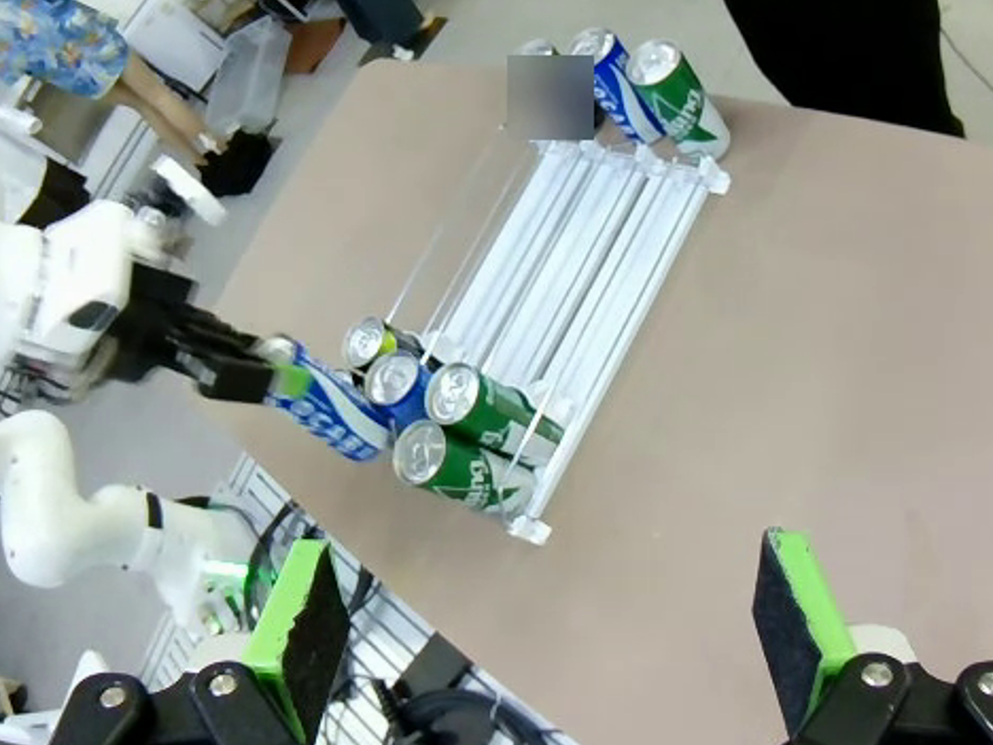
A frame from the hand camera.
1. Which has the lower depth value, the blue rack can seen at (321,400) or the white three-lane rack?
The blue rack can is closer to the camera.
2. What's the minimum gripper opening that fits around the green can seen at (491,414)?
52 mm or so.
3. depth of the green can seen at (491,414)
592 mm, roughly.
